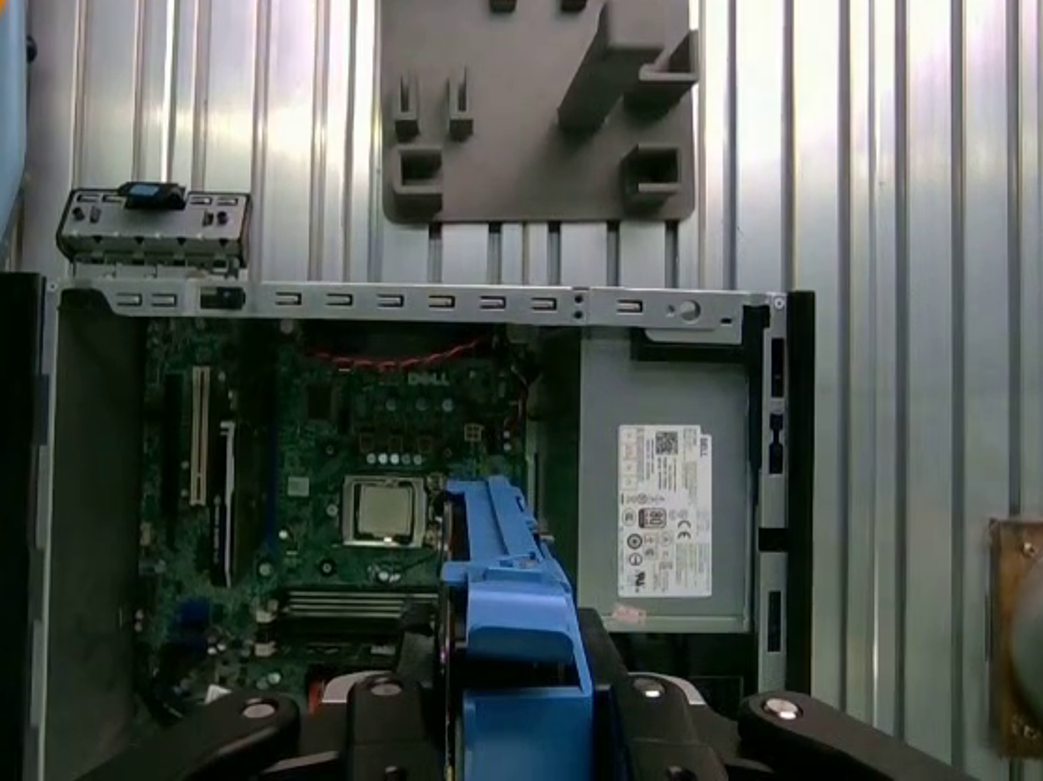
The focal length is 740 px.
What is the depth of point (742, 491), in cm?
33.4
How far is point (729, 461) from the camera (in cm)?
33.5
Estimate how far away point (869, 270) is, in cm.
50.4
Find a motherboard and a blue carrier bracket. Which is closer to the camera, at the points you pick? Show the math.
Motherboard: pixel (302, 444), depth ≈ 46.8 cm
Blue carrier bracket: pixel (530, 729), depth ≈ 11.6 cm
Compare the depths: 11.6 < 46.8
Closer: blue carrier bracket
